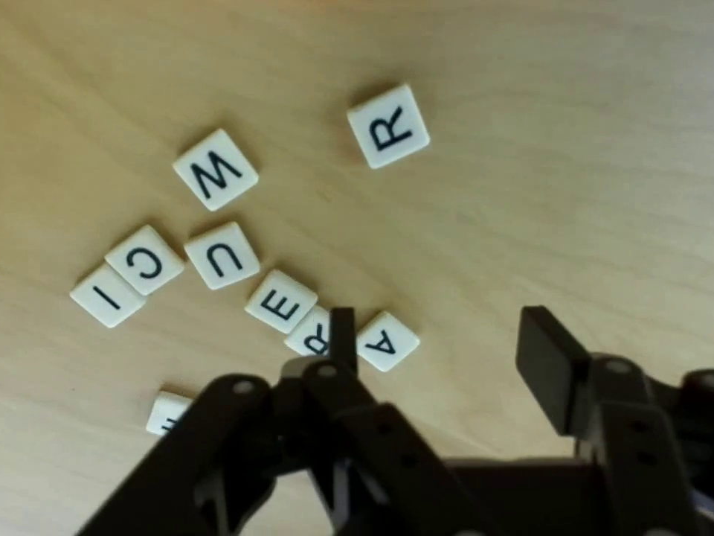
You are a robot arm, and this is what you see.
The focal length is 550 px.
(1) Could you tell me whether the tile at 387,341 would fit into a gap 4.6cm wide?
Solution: Yep
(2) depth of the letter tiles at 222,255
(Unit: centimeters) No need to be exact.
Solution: 17cm
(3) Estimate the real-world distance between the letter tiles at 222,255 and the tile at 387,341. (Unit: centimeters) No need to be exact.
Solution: 6cm
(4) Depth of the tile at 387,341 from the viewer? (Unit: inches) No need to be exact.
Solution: 8in
